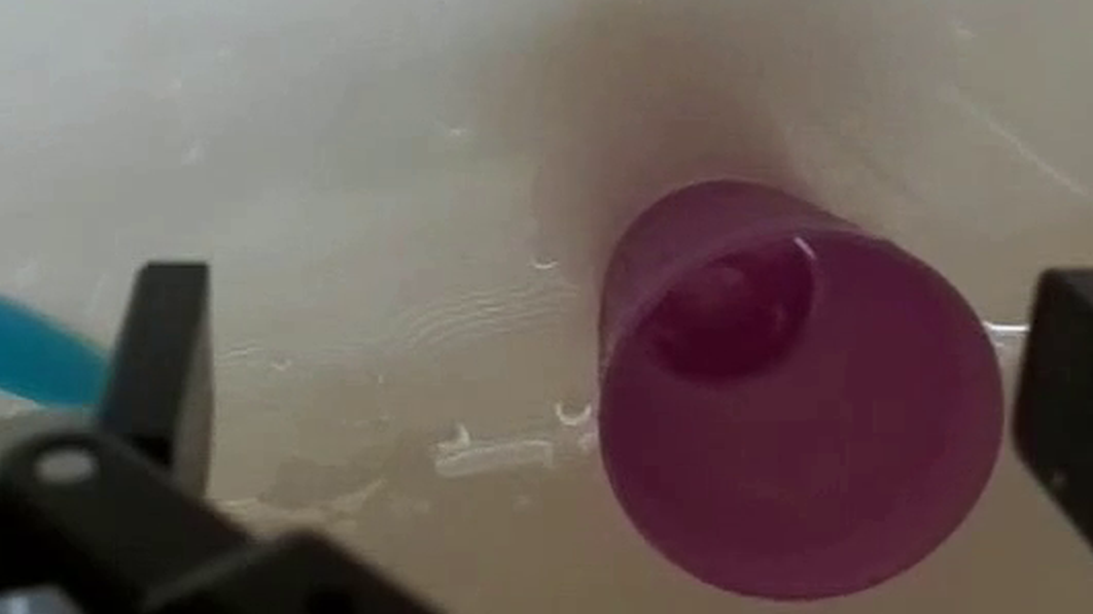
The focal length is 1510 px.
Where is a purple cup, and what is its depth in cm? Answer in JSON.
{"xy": [795, 441], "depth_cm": 34.2}
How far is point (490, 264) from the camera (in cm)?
37.5
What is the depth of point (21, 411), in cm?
38.8
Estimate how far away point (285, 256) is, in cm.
37.6
